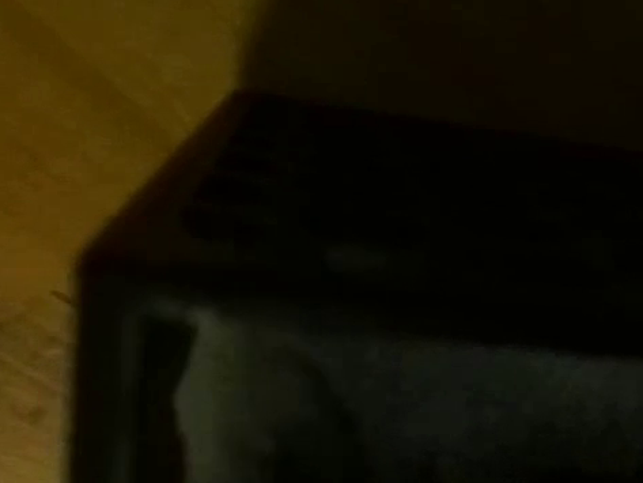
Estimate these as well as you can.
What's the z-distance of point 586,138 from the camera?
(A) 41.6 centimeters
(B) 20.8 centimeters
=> B
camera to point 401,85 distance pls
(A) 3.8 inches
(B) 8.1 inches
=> B
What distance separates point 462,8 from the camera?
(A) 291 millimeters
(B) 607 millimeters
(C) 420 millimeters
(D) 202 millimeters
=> D
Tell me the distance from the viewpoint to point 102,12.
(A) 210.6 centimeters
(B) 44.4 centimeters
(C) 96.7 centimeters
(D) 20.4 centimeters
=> D
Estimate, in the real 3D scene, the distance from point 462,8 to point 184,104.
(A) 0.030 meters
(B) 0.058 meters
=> B
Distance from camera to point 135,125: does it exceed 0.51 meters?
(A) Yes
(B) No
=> B
